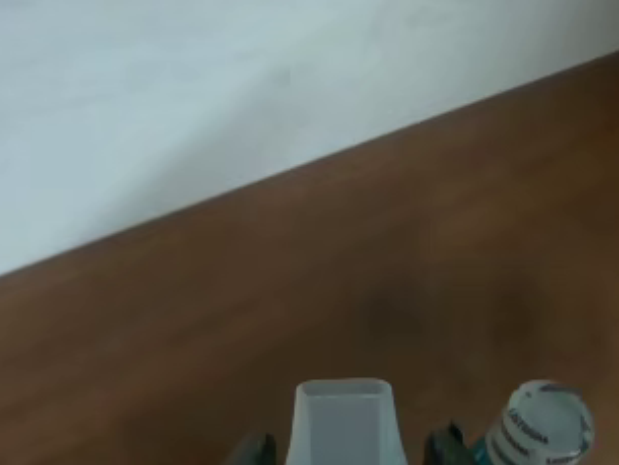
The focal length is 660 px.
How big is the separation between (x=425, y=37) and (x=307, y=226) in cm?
20.0

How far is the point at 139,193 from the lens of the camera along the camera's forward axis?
513 millimetres

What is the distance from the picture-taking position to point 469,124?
2.140 feet

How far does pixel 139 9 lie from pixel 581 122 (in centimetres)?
46.4

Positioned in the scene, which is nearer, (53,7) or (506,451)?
(506,451)

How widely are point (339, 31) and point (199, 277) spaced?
0.718 ft

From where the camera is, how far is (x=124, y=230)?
0.526 metres

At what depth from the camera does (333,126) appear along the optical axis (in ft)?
1.918

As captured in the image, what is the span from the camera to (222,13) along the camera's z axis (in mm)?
448

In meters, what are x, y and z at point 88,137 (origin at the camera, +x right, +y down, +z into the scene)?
(-0.148, -0.065, 0.455)

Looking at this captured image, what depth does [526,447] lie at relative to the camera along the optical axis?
0.227 m

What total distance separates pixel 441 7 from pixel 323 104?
0.133 meters

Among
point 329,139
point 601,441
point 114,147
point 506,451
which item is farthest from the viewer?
point 329,139

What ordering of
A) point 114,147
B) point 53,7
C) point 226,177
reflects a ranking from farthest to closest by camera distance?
point 226,177
point 114,147
point 53,7

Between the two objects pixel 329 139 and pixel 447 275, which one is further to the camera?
pixel 329 139

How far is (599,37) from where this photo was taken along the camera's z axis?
73.8cm

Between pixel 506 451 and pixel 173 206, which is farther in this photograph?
pixel 173 206

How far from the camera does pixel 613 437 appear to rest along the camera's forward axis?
416 mm

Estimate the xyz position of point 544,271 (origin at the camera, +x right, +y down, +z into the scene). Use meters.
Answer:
(0.189, 0.031, 0.517)

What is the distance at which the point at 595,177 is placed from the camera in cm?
60.5

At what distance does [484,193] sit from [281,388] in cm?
26.6

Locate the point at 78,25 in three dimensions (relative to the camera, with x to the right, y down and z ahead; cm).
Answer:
(-13.7, -12.3, 40.1)

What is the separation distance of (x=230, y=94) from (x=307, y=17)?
81mm
